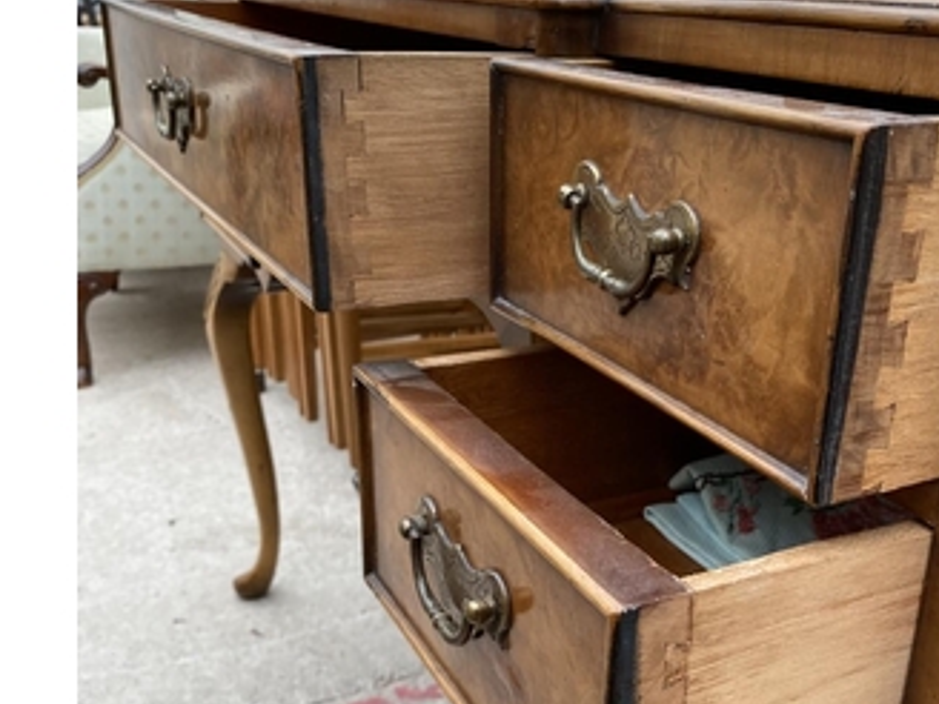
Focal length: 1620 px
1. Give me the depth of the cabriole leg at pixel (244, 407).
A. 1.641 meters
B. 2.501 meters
A.
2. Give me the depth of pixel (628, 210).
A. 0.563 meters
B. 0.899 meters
B.
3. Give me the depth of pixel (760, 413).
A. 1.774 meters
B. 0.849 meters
B.
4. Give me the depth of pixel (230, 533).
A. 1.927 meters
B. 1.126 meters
A.
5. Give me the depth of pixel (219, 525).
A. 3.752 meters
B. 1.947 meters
B.
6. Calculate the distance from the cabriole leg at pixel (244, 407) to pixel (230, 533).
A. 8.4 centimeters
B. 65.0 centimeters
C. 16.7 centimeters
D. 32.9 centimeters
D.
